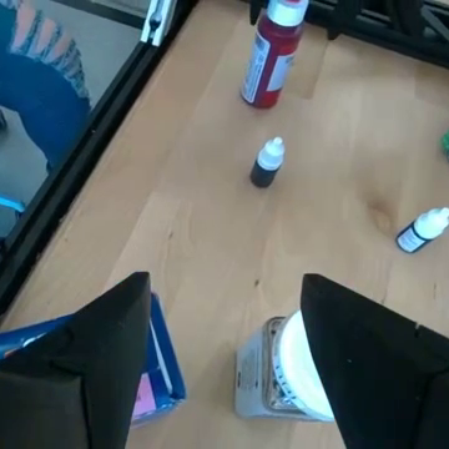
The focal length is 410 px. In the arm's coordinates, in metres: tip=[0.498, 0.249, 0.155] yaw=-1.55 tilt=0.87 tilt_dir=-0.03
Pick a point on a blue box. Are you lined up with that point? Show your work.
Blue box: pixel (159, 361)
Spot straight below the gripper: (191, 381)
Error right in the image ≈ -0.019 m
Error up in the image ≈ -0.011 m, ignoring height (the point only appears above the landing spot because of the viewpoint)
Image right, in the arm's axes = (cos(yaw), sin(yaw)) = (cos(-1.55), sin(-1.55)) = (0.021, -1.000)
Image up, in the arm's axes = (-sin(yaw), cos(yaw)) = (1.000, 0.021)
Move = error right × image right + error up × image up = -0.019 × (0.021, -1.000) + (-0.011) × (1.000, 0.021) = (-0.011, 0.019) m
Target = tip + move = (0.498, 0.249) + (-0.011, 0.019) = (0.487, 0.268) m
Distance to move = √((-0.011)² + 0.019²) = 0.022 m
Lined up (within 0.02 m)? 0.022 ≥ 0.02, so no
